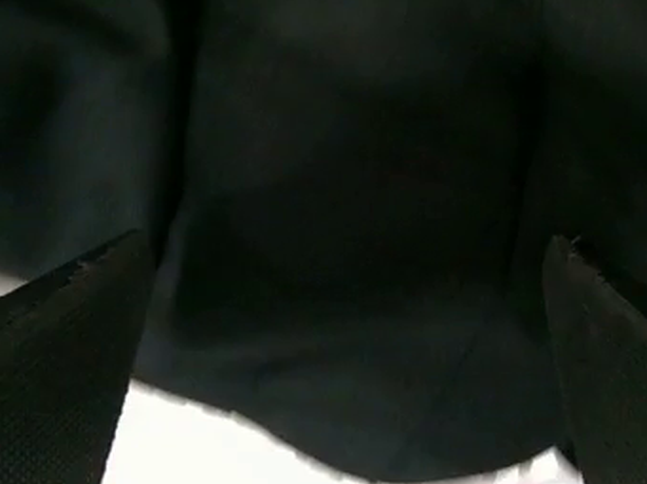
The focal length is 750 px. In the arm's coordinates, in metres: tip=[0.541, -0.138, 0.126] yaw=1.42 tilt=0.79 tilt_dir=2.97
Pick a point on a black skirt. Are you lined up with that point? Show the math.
Black skirt: pixel (359, 84)
Where the gripper would land if it went straight down: (346, 244)
Gap right in the picture ≈ 0.003 m
Gap up in the picture ≈ 0.033 m
Picture right, in the arm's axes = (cos(yaw), sin(yaw)) = (cos(1.42), sin(1.42)) = (0.150, 0.989)
Picture up, in the arm's axes = (-sin(yaw), cos(yaw)) = (-0.989, 0.150)
Move = gap right * picture right + gap up * picture up = 0.003 * (0.150, 0.989) + 0.033 * (-0.989, 0.150) = (-0.032, 0.008) m
Target = tip + move = (0.541, -0.138) + (-0.032, 0.008) = (0.509, -0.130) m
Length of the move = sqrt((-0.032)^2 + 0.008^2) = 0.033 m
Lined up (within 0.02 m)? 0.033 >= 0.02, so no
